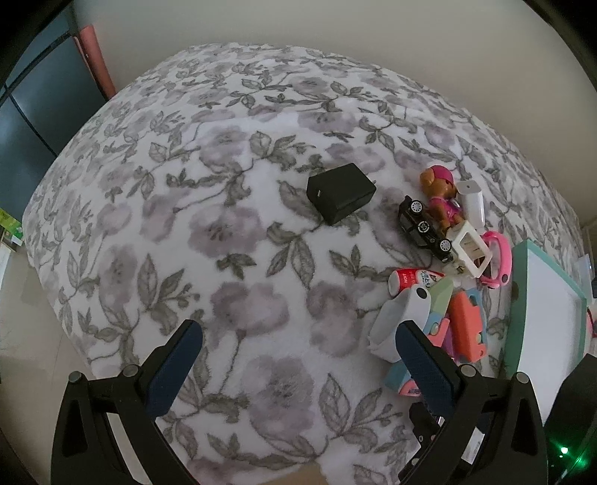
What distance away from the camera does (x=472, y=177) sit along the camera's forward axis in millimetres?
238

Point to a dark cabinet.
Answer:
(34, 112)

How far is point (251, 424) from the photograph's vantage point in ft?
0.483

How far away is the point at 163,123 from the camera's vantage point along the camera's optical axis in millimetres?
267

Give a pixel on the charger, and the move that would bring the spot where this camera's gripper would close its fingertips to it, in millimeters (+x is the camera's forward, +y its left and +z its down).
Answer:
(341,192), offset (59, -38, -89)

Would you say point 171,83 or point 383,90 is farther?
point 171,83

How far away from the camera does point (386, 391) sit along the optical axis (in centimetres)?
15.8

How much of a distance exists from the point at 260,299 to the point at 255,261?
0.033m

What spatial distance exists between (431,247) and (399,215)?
4.1 centimetres

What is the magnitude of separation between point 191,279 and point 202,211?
2.72 inches

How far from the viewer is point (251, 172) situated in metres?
0.227

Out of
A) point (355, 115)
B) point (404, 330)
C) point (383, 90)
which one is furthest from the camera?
point (383, 90)

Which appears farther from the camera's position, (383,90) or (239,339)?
(383,90)

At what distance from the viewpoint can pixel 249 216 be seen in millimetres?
209

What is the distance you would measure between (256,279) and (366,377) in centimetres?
12.3

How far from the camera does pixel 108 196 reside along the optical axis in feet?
0.728

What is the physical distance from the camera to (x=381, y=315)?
0.569 feet

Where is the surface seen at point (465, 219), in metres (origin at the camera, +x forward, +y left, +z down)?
(0.193, -0.177, -0.039)

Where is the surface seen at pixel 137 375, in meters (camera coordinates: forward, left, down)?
(0.060, 0.058, 0.043)
